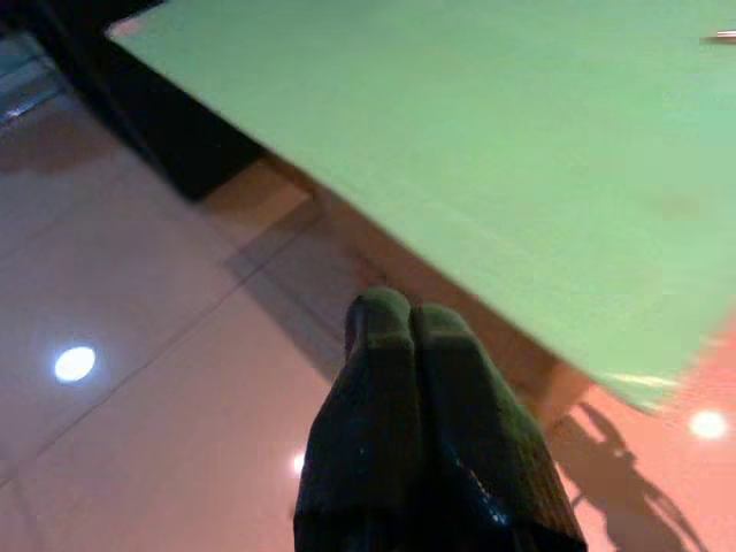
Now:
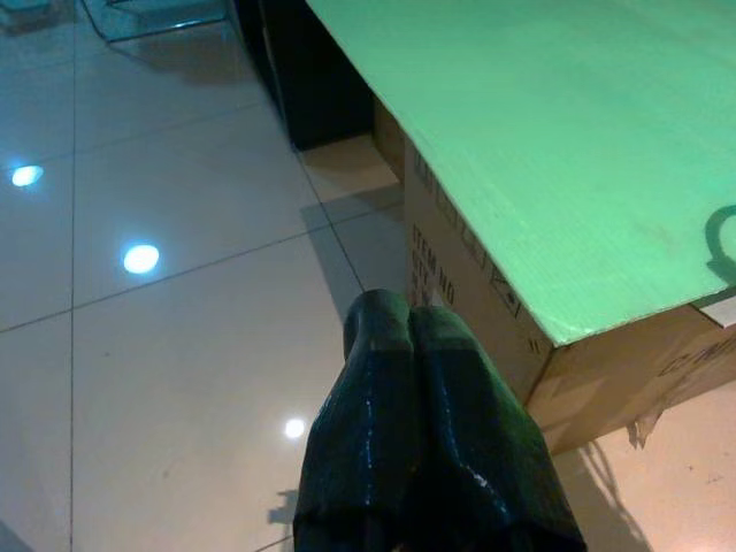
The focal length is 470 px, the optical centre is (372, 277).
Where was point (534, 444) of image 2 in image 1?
on the gripper
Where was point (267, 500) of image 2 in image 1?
out of view
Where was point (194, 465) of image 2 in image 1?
out of view
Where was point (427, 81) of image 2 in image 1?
[299, 114]
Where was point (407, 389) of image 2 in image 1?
on the gripper
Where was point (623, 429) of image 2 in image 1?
hidden
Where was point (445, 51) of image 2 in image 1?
[305, 69]
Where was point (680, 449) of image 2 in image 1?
hidden
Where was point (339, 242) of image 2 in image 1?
[275, 282]
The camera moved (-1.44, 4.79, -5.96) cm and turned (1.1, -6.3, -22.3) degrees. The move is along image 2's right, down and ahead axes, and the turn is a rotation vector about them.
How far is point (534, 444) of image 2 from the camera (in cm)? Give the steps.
Match in image 1: it moves with the camera, so can't triangulate
Depth by eye ≈ 6.4 cm
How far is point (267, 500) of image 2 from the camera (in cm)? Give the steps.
Match in image 1: out of view, so can't triangulate
Depth by eye ≈ 70.3 cm
